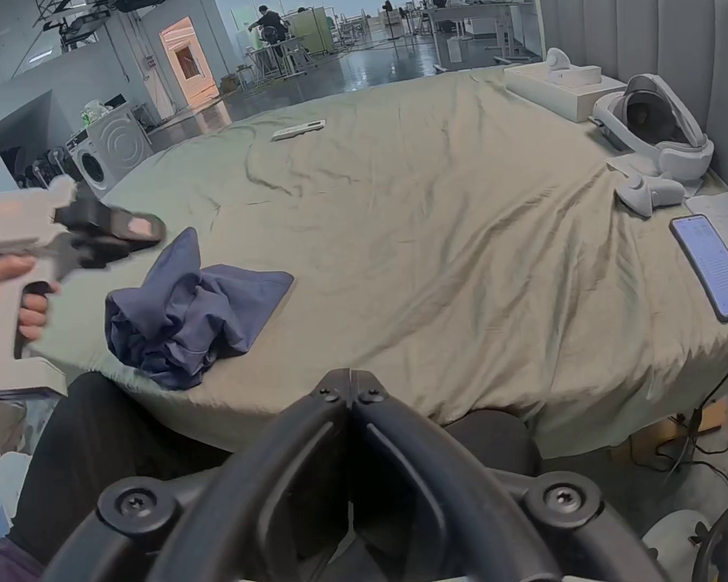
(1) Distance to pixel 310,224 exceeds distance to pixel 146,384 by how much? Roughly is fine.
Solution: 14 cm
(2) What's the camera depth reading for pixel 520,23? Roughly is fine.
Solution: 270 cm
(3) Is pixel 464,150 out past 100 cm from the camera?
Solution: No
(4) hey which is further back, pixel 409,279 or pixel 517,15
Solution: Pixel 517,15
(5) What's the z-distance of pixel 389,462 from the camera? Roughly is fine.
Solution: 7 cm
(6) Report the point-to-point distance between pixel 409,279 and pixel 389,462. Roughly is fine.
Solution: 28 cm
